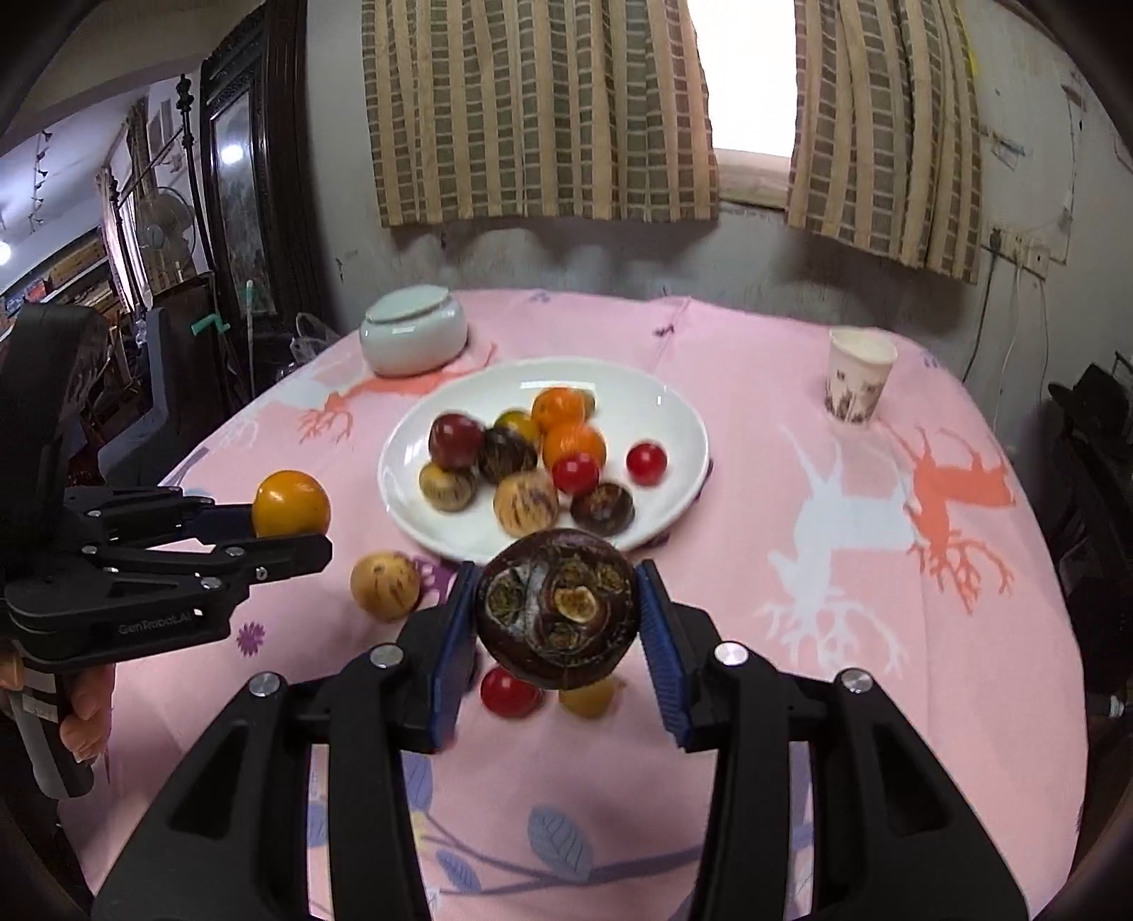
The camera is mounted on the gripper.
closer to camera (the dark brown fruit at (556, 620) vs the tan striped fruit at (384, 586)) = The dark brown fruit.
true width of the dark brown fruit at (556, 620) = 0.04 m.
